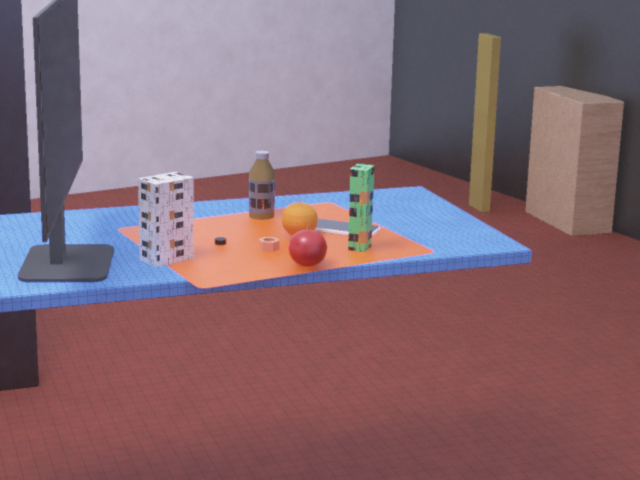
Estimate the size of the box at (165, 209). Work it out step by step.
Real size ~ 17.9 cm
Endpoints: (165, 174), (167, 264)
Size in pixels = sqrt((167 - 165)**2 + (264 - 174)**2) = 90 px
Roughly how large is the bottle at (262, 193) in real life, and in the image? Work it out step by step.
Real size ~ 15.4 cm
Endpoints: (262, 151), (262, 219)
Size in pixels = 219 - 151 = 68 px
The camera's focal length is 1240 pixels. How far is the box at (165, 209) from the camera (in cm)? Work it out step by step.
Distance = focal length * real size / size in pixels = 1240 * 17.9 / 90 = 246.6 cm
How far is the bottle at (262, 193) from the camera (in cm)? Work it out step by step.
Distance = focal length * real size / size in pixels = 1240 * 15.4 / 68 = 280.8 cm
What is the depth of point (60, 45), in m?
2.309
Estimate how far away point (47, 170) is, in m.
2.125
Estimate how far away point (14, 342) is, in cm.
370.5
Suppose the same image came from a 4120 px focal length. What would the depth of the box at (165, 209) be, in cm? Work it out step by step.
Distance = focal length * real size / size in pixels = 4120 * 17.9 / 90 = 819.4 cm
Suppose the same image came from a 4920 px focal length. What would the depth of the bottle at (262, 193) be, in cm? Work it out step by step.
Distance = focal length * real size / size in pixels = 4920 * 15.4 / 68 = 1114.2 cm
